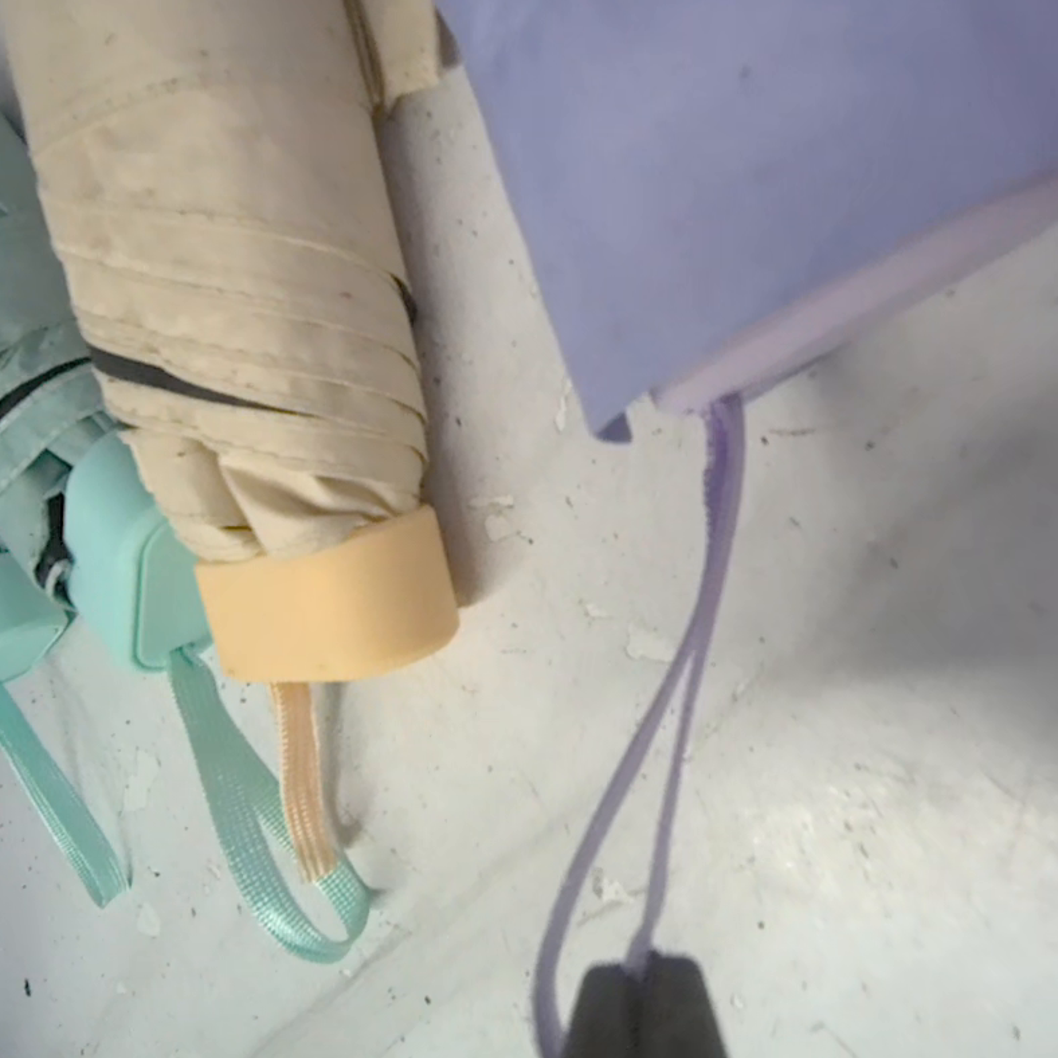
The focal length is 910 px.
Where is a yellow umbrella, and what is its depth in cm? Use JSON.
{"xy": [196, 171], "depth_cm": 13.9}
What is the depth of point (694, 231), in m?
0.086
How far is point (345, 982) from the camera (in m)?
0.223
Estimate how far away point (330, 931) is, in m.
0.213
